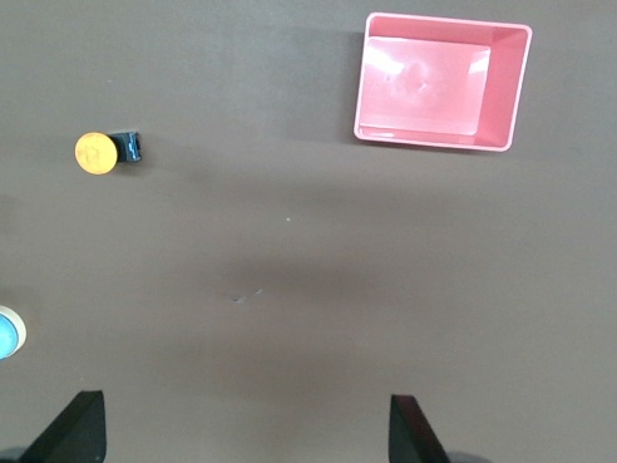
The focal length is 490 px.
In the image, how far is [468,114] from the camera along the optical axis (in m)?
0.513

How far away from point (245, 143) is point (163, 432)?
0.378m

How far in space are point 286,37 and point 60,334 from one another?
431mm

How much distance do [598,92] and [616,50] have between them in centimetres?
4.2

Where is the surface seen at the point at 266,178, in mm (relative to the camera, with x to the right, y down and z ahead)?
(-46, -57, 526)

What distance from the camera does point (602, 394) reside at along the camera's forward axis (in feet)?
1.978

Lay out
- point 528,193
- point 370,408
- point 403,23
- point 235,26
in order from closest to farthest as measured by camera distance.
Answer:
point 403,23 → point 235,26 → point 528,193 → point 370,408

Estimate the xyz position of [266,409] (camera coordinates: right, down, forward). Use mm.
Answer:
(-53, 221, 600)

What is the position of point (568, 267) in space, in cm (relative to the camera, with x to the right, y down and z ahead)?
(29.3, 4.1, 56.0)

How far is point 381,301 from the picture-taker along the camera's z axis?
566 mm

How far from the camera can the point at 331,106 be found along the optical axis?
50.9 cm

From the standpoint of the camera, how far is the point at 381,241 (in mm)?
548

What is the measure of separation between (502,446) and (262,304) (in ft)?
1.161

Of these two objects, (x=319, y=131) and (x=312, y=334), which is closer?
(x=319, y=131)

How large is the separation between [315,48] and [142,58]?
0.179m

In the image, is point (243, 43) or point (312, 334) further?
point (312, 334)

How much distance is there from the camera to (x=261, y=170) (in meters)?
0.524

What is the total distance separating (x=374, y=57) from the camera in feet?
1.622

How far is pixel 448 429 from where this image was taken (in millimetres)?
611

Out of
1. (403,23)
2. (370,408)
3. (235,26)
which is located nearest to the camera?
(403,23)

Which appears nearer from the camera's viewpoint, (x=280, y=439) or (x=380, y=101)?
(x=380, y=101)

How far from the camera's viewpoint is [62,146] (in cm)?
51.1

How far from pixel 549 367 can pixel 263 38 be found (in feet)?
1.641
